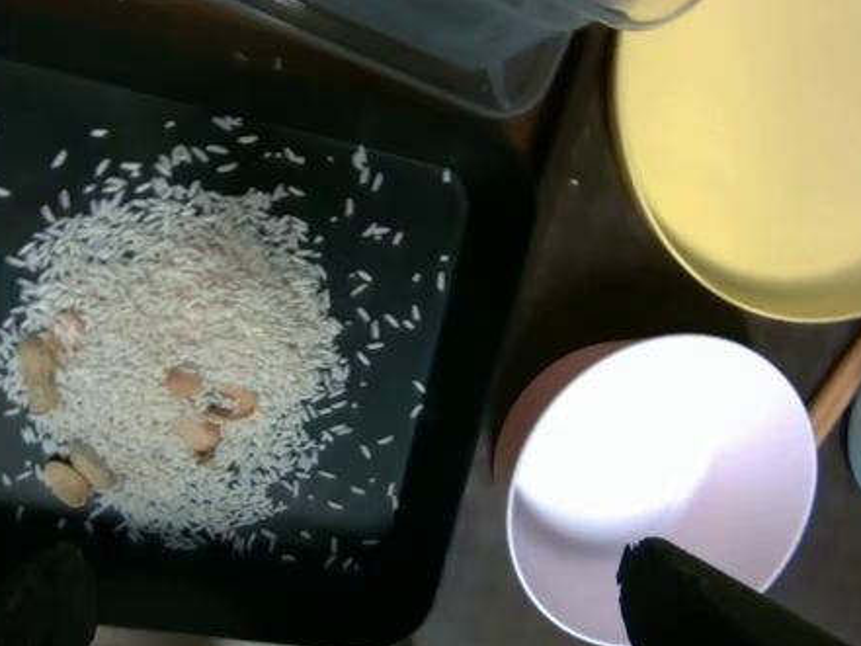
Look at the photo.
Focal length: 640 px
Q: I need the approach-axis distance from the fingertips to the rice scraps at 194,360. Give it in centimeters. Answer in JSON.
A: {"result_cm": 13.5}
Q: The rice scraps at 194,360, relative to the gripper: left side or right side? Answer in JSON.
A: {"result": "left"}
